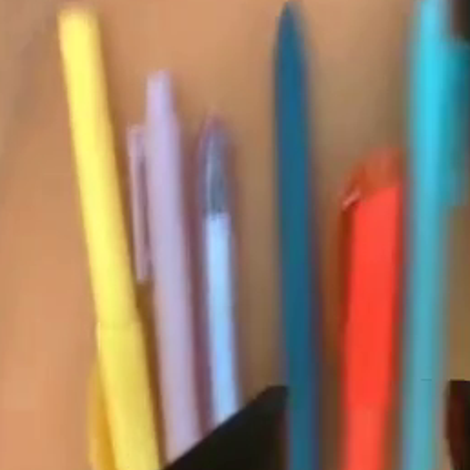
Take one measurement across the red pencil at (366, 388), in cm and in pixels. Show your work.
Real size ≈ 1.1 cm
Opposite edges: (344, 388), (390, 389)
Size in the image = √((390 - 344)² + (389 - 388)²) = 46 px
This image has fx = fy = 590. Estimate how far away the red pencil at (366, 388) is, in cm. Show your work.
Distance = focal length × real size / size in the image = 590 × 1.1 / 46 = 14.1 cm
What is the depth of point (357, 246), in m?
0.137
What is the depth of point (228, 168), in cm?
14.5
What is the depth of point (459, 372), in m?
0.150
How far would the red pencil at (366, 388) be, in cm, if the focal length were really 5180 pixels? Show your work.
Distance = focal length × real size / size in the image = 5180 × 1.1 / 46 = 123.9 cm
